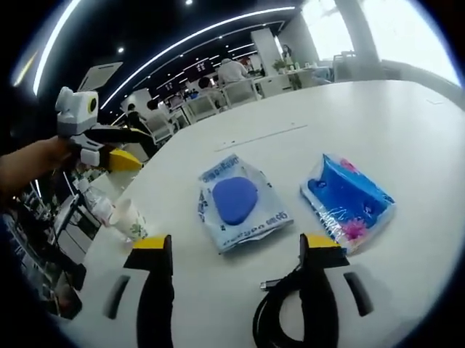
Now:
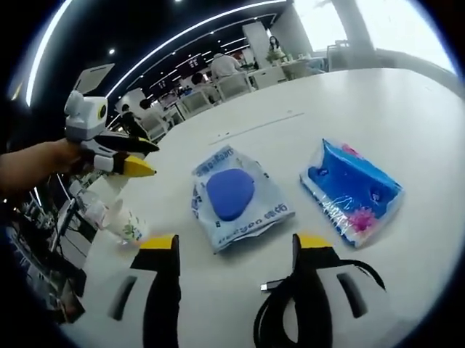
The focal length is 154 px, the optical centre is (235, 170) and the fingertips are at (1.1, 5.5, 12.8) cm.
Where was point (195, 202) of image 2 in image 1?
[202, 206]
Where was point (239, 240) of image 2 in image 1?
[243, 243]
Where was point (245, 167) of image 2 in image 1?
[250, 176]
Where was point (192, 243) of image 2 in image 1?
[197, 244]
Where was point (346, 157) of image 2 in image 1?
[343, 172]
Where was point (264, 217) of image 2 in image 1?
[265, 223]
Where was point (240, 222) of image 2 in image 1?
[244, 227]
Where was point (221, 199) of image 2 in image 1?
[226, 205]
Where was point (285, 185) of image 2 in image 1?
[286, 195]
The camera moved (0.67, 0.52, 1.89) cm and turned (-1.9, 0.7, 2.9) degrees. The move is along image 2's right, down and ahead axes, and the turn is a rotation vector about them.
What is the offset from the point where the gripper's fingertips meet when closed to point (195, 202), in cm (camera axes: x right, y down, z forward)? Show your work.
Same point in image 1: (202, 206)
Lens distortion: small
With the camera's turn undone = (202, 206) rotated by (1.9, -0.7, -2.9) degrees = (202, 202)
Parallax in x = 202 - 195 = 7 px, too small to triangulate
Depth by eye ≈ 26.1 cm
Right of the camera ≈ -6.9 cm
Down from the camera ≈ 5.6 cm
Offset = (right, down, depth) - fingertips = (-6.9, 5.6, 26.1) - (1.1, 5.5, 12.8) = (-8.0, 0.1, 13.3) cm
Between the fingers? no
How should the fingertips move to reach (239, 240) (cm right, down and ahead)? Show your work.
Same point in image 1: (243, 243)
Lens distortion: small
With the camera's turn undone = (243, 243) rotated by (1.9, -0.7, -2.9) degrees = (245, 236)
Parallax in x = 245 - 239 = 6 px, too small to triangulate
Depth by eye ≈ 17.7 cm
Right of the camera ≈ 0.6 cm
Down from the camera ≈ 8.7 cm
Offset = (right, down, depth) - fingertips = (0.6, 8.7, 17.7) - (1.1, 5.5, 12.8) = (-0.5, 3.2, 4.9) cm
Between the fingers? no
